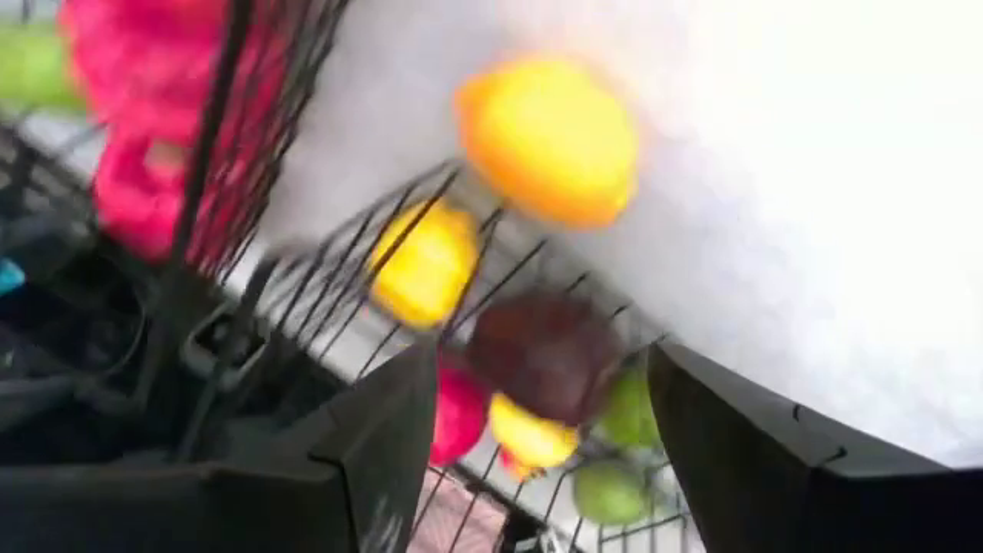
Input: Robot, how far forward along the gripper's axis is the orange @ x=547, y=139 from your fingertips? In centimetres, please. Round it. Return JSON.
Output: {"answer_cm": 9}
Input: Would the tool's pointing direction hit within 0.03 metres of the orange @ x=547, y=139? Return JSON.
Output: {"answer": false}
